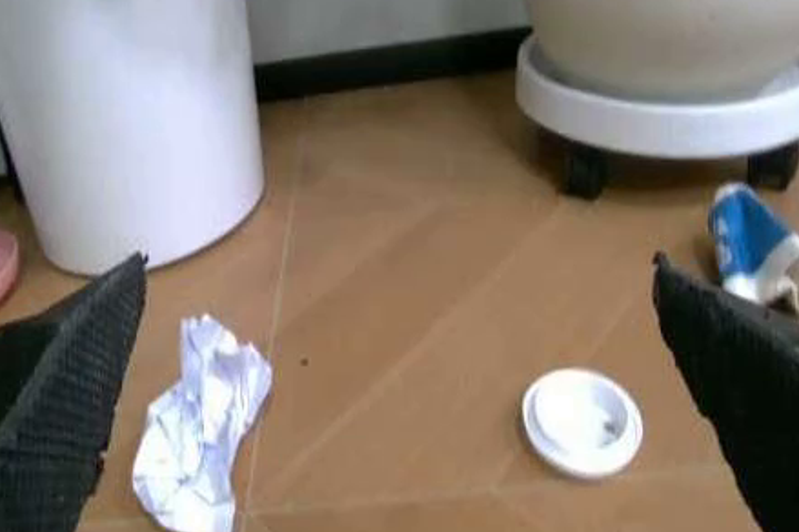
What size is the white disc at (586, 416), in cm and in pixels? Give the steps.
True span ≈ 9.1 cm
Edge pixels: (543, 460), (619, 384)
Span in the image = √((619 − 543)² + (460 − 384)²) = 107 px
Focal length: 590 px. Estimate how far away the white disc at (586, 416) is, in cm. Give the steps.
Depth = focal length × true span / span in the image = 590 × 9.1 / 107 = 50.2 cm
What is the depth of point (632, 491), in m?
0.461
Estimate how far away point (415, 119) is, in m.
1.048
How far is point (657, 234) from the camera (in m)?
0.705
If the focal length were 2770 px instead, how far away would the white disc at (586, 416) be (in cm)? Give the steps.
Depth = focal length × true span / span in the image = 2770 × 9.1 / 107 = 235.6 cm
